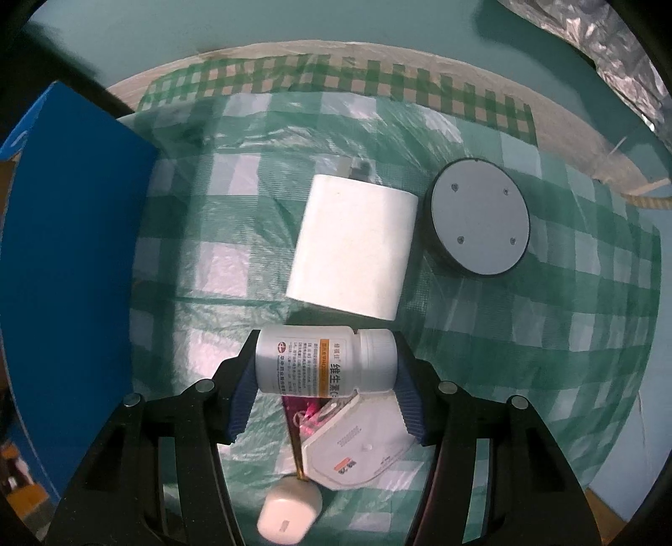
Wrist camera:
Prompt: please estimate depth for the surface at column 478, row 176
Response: 0.104 m.

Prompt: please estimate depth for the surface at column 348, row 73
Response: 0.466 m.

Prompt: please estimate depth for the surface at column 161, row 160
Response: 0.152 m.

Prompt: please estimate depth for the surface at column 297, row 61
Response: 0.473 m.

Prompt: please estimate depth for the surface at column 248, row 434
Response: 0.139 m.

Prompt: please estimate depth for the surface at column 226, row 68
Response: 0.504 m.

